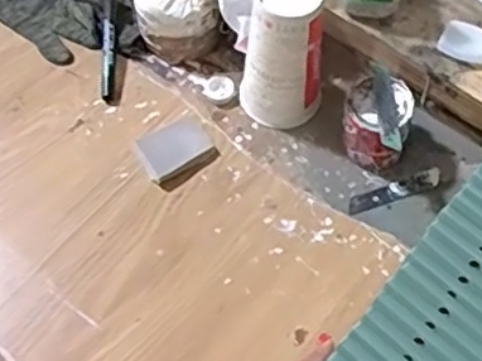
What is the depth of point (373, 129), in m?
0.696
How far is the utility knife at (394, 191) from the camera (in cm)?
73.4
